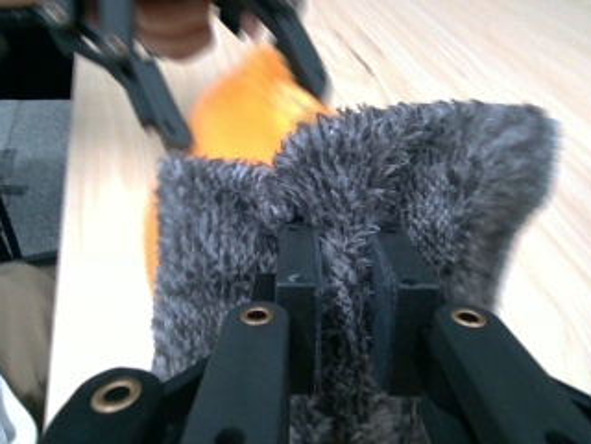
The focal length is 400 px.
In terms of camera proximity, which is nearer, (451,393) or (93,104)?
(451,393)

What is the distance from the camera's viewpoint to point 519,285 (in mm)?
222

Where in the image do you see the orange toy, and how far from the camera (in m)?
[242,104], 0.129 m

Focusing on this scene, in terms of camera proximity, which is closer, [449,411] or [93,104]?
[449,411]

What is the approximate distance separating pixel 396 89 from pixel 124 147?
0.233 meters

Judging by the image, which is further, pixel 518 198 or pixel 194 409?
pixel 518 198

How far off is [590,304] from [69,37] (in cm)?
27.5

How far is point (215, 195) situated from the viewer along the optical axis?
0.297ft

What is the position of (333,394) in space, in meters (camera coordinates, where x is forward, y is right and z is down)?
(0.088, 0.008, 0.038)

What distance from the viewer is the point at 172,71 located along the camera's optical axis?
14.85 inches

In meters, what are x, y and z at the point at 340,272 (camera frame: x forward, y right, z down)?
(0.089, 0.010, 0.011)

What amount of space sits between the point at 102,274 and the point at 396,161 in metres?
0.200

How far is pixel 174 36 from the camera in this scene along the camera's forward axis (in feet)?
0.648

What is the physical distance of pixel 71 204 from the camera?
0.267 m

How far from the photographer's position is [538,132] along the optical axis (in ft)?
0.295

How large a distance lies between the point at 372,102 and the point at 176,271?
11.32 inches

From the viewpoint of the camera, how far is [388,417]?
3.53 inches

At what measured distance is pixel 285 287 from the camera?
0.071 meters
